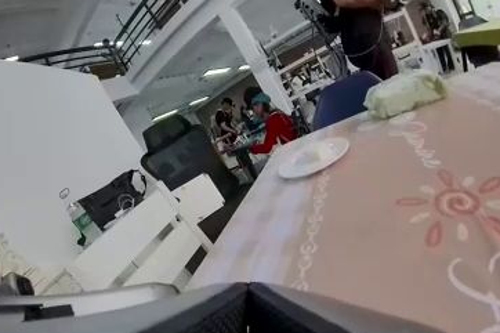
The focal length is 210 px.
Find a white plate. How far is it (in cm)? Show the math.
Location: (314, 156)
Edges: (279, 176), (348, 141)
Size in pixels = √((348 - 279)² + (176 - 141)²) = 77 px
Real size ≈ 15.3 cm
Depth = focal length × real size / size in pixels = 210 × 15.3 / 77 = 41.7 cm
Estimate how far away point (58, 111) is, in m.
1.277
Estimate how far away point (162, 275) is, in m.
0.498
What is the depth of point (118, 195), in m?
1.133
